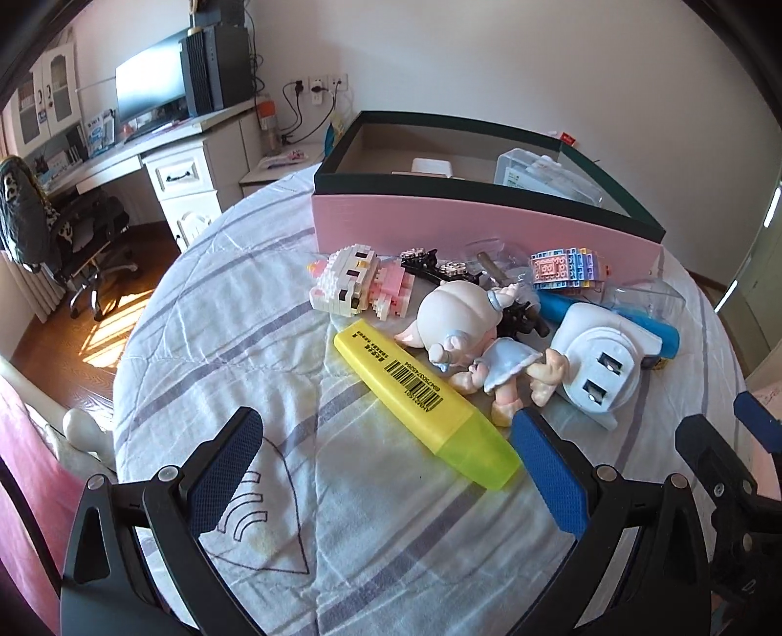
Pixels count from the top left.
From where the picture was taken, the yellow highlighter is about 5 inches away.
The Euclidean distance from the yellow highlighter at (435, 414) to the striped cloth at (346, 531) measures 2 inches.
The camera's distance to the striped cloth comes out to 4 inches.
